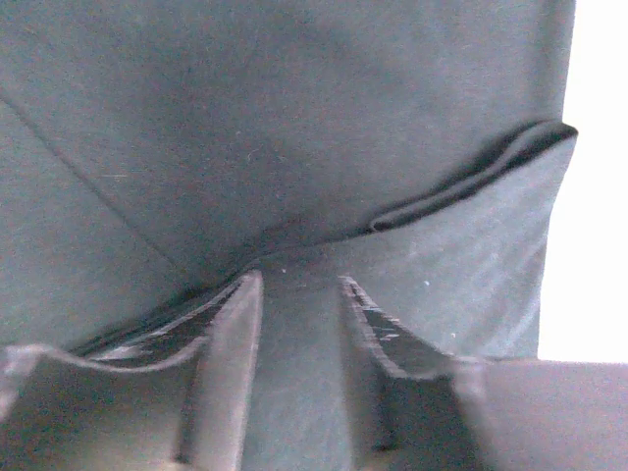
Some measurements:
In the real scene, the point at 444,197 and the point at 261,166 are separated by 4 inches, point to point.
In camera coordinates, the point at 235,334 has a depth of 4 inches.
From the camera, the point at 444,197 is more distant than the point at 318,35 by 2 inches.
In camera coordinates, the point at 251,300 has a depth of 5 inches.
For the point at 261,166 versus the point at 31,383, the deeper object is the point at 261,166.
Seen from the camera, the point at 293,279 lies at a depth of 7 inches.
